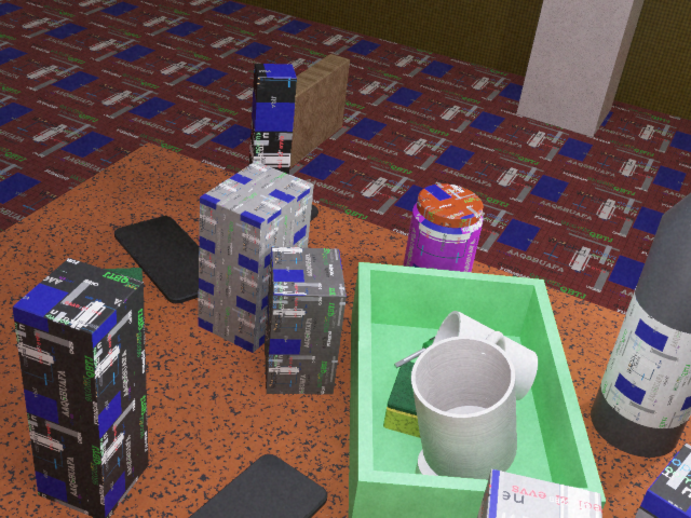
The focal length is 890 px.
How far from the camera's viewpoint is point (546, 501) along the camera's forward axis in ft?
1.82

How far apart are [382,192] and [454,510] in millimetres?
1759

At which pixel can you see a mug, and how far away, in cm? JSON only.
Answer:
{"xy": [466, 390], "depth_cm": 80.5}

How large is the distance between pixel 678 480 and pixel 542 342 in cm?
27.6

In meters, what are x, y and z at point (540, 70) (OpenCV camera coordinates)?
(0.618, -0.598, 2.833)

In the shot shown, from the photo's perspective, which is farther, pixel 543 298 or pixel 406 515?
pixel 543 298

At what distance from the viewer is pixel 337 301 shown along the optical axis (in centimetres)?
82.1

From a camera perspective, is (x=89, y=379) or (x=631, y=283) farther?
(x=631, y=283)

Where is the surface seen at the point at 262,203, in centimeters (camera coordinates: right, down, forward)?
(-8.0, -5.4, 86.2)

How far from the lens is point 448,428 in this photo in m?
0.71

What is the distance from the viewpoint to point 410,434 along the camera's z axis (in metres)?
0.85

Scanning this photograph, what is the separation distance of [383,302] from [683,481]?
1.323 ft

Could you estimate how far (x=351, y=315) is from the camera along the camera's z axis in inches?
39.13

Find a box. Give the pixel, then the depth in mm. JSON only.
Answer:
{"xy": [303, 319], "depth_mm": 830}

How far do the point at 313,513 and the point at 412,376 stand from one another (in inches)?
5.85

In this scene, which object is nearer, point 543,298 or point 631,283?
point 543,298

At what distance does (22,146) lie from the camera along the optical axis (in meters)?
2.44

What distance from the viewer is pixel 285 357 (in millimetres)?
855

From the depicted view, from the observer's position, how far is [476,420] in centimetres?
70.3
